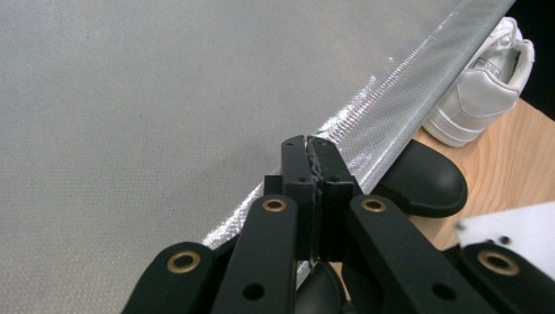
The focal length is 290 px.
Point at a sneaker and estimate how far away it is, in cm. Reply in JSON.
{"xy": [482, 94], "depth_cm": 31.9}
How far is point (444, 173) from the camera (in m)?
0.313
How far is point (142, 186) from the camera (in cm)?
12.2
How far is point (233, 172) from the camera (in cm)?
13.1
